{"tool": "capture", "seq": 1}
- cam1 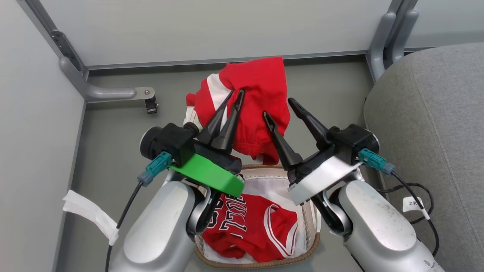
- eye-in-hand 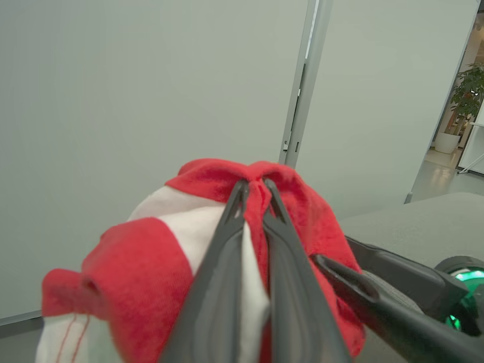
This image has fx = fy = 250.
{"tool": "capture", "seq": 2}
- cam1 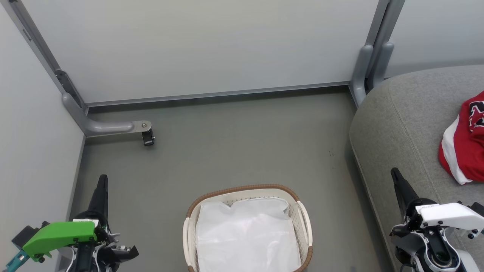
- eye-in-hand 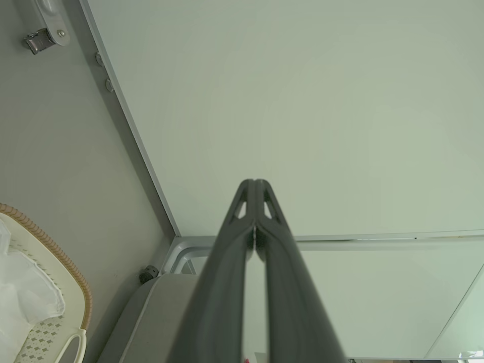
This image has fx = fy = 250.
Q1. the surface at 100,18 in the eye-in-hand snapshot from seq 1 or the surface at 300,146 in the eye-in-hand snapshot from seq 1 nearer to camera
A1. The surface at 100,18 in the eye-in-hand snapshot from seq 1.

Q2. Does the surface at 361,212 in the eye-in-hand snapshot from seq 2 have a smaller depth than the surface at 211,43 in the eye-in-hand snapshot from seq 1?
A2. Nope.

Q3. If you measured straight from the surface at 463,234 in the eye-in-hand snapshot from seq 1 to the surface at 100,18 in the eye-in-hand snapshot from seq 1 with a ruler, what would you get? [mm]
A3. About 974 millimetres.

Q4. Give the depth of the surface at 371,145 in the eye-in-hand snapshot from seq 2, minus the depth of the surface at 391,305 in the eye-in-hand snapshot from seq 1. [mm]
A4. 554 millimetres.

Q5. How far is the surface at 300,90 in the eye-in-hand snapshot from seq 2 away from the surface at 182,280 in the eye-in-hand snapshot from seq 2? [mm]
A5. About 616 millimetres.

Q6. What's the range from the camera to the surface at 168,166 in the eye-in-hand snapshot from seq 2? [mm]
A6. About 778 millimetres.

